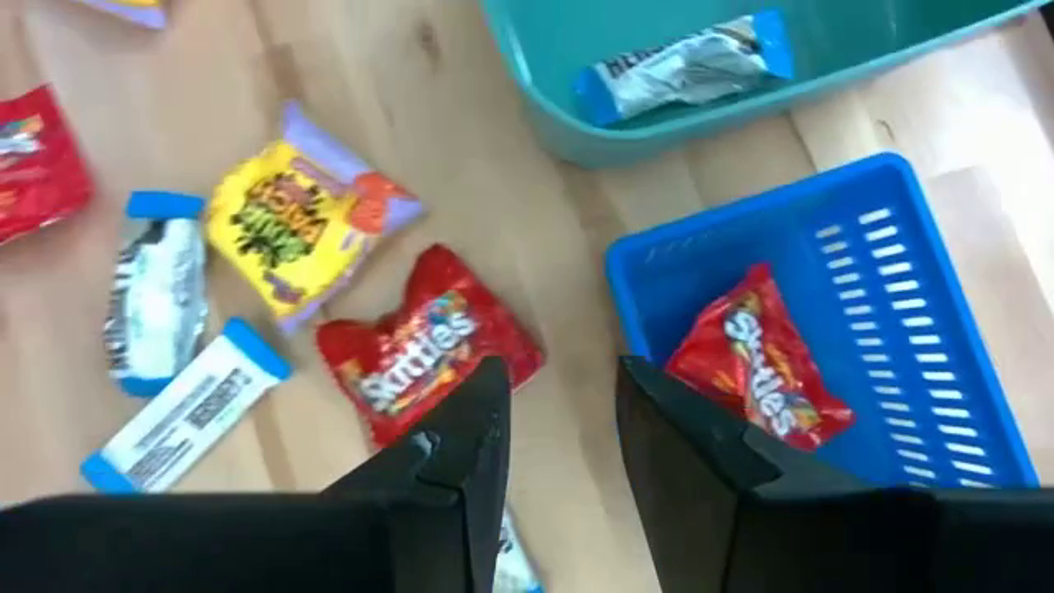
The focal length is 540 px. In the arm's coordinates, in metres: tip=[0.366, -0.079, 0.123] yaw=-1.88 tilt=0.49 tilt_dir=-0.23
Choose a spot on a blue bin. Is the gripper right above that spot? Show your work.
Blue bin: pixel (891, 282)
Spot straight below the gripper: (561, 375)
Error right in the image ≈ 0.125 m
Error up in the image ≈ 0.036 m
Image right, in the arm's axes = (cos(yaw), sin(yaw)) = (cos(-1.88), sin(-1.88)) = (-0.304, -0.953)
Image up, in the arm's axes = (-sin(yaw), cos(yaw)) = (0.953, -0.304)
Move = error right × image right + error up × image up = 0.125 × (-0.304, -0.953) + 0.036 × (0.953, -0.304) = (-0.004, -0.130) m
Target = tip + move = (0.366, -0.079) + (-0.004, -0.130) = (0.362, -0.209) m
Distance to move = √((-0.004)² + (-0.130)²) = 0.130 m
Lined up (within 0.02 m)? 0.130 ≥ 0.02, so no
